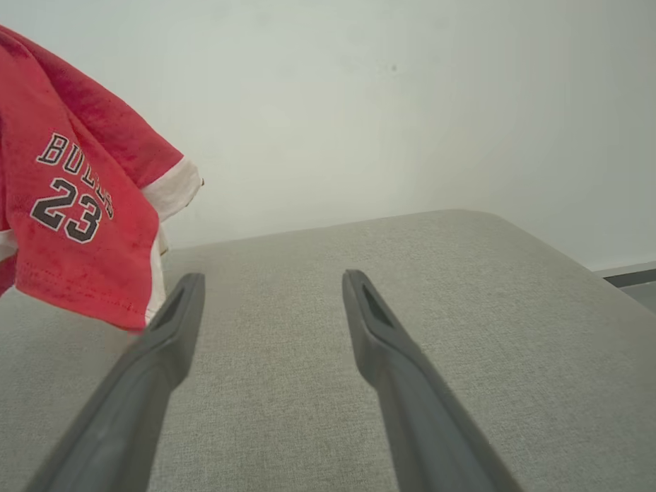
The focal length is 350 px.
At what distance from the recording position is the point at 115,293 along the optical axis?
0.220 meters

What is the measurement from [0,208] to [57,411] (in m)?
0.166

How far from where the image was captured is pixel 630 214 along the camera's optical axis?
80.8 centimetres

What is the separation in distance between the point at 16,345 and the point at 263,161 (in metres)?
0.471

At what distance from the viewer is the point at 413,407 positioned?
6.7 centimetres

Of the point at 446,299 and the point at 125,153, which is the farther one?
the point at 446,299

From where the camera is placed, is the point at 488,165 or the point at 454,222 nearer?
the point at 454,222

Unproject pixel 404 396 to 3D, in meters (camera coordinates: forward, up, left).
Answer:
(0.070, -0.031, -0.016)

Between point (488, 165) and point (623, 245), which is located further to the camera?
point (623, 245)

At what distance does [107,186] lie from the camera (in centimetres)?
23.6

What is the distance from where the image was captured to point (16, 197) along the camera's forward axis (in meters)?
0.188

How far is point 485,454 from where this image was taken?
5.8 centimetres

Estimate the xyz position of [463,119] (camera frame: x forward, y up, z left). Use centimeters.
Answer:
(67.5, 23.0, -24.6)

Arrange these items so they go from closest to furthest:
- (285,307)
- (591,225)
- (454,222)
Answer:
(285,307) < (454,222) < (591,225)

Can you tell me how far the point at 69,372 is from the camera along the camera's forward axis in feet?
0.903

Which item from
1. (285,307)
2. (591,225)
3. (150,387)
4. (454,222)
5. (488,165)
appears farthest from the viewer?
(591,225)

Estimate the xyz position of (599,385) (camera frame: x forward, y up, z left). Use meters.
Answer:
(0.263, -0.104, -0.201)

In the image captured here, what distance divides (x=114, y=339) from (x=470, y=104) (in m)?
0.679

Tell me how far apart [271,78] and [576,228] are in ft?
2.342

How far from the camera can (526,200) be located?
0.760 m

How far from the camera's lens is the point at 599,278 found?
1.329 ft

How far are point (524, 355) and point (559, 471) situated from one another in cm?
9.3

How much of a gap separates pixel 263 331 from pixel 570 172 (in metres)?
0.733
